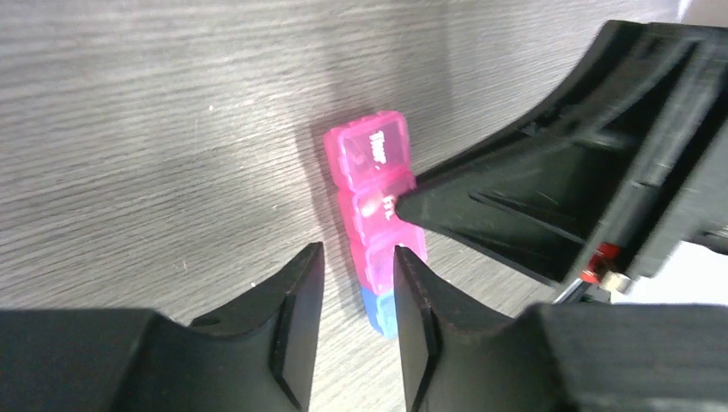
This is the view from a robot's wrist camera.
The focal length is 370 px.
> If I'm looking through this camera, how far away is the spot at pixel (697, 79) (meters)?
0.110
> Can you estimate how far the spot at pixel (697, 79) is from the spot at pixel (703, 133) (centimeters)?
2.0
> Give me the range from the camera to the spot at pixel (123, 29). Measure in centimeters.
12.0
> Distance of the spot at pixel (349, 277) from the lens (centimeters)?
20.3
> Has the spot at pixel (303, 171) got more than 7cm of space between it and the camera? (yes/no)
yes
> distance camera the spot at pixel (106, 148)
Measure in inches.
4.9
